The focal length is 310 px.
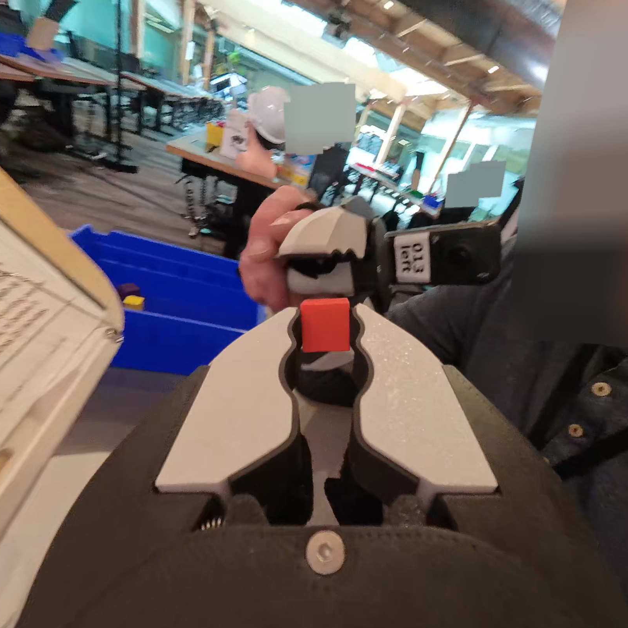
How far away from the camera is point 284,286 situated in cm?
24.0

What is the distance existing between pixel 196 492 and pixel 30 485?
0.13 m

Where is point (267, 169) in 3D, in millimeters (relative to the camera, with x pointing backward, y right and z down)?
(-1710, -232, -737)

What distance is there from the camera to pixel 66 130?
136.78 inches

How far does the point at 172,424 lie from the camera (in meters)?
0.07

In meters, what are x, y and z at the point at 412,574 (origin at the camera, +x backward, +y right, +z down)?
(-0.043, 0.015, 0.039)

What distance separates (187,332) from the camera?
0.40m

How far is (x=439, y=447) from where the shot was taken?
0.07m

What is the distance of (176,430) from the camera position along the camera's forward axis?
0.07 meters

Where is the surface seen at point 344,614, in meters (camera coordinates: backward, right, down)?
(-0.039, 0.004, 0.041)

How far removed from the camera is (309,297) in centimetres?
25.0

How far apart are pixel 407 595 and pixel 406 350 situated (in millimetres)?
65

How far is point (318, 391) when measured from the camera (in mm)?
487

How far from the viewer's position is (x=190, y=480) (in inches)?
2.42

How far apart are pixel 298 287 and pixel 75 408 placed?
15.3 cm

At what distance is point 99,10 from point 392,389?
288.72 inches

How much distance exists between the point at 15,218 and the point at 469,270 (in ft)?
1.03

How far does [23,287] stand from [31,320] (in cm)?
2.3
